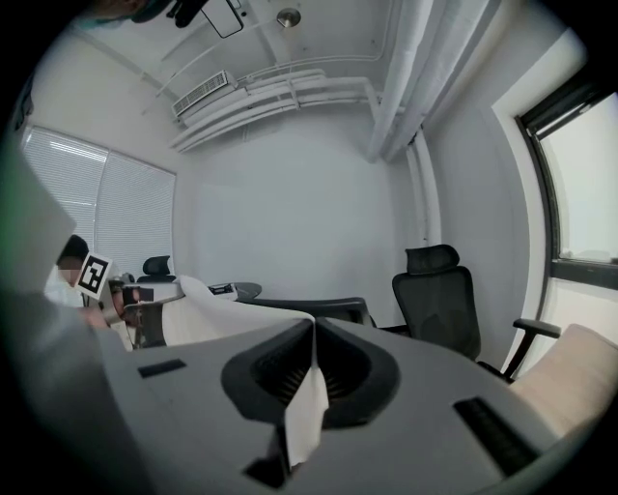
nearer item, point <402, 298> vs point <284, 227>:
point <402, 298>
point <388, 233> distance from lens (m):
1.5
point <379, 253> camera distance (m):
1.5
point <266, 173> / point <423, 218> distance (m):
1.8
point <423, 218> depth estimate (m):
1.1
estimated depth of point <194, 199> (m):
1.9
